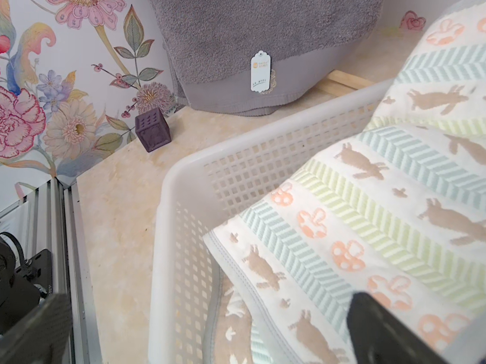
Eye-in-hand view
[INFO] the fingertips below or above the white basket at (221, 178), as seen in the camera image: below
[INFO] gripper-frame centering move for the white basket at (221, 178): right by 1.5 cm, down by 10.5 cm
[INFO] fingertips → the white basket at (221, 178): 26.9 cm
